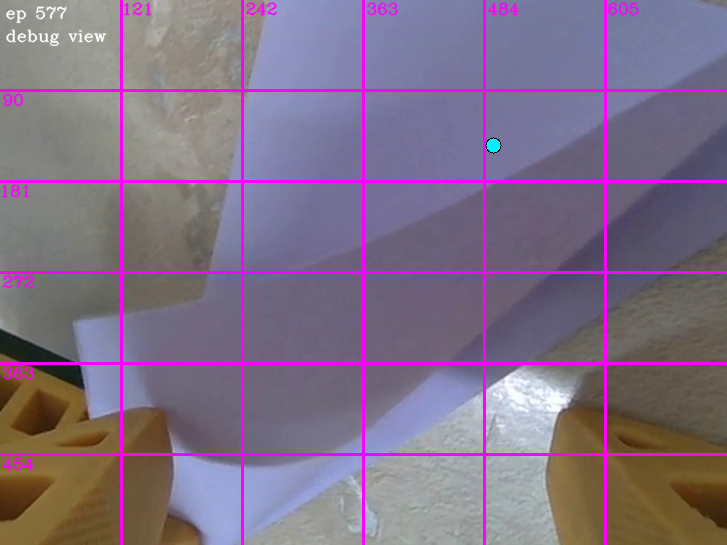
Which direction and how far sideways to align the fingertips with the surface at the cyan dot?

0.7 inches to the right.

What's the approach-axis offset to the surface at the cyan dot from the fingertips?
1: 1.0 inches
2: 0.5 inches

2

